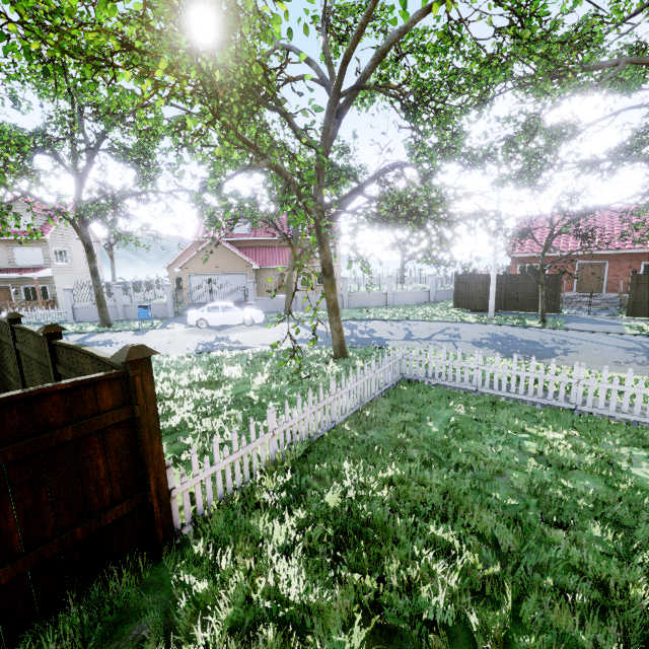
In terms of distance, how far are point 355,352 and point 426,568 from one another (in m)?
9.42

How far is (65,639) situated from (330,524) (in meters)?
2.69

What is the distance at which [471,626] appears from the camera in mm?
2998

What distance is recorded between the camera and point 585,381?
6.93 metres

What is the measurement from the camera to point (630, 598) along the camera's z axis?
3102 millimetres

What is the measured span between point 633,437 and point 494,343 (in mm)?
8222

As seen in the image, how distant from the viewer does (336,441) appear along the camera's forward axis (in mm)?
5883

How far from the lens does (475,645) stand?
2.87 m

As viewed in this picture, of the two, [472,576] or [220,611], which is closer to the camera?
[220,611]

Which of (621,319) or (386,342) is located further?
(621,319)

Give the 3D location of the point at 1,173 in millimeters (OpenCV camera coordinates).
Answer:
(-8406, -3919, 8445)

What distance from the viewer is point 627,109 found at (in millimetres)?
17734

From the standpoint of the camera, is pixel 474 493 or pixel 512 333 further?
pixel 512 333

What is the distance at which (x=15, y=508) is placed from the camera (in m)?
2.78

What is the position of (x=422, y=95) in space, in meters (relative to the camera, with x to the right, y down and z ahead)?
(3.09, -7.23, 10.26)

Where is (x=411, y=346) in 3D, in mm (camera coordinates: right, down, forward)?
(3755, 944, 14055)

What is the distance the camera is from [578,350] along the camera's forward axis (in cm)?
1255

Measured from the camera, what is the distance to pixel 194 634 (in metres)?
3.03

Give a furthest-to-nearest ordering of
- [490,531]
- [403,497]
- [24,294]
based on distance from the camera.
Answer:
[24,294]
[403,497]
[490,531]

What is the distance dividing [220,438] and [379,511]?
3.60 m

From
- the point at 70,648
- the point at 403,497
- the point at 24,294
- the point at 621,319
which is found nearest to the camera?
the point at 70,648

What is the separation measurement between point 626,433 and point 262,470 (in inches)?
274

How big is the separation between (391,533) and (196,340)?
579 inches
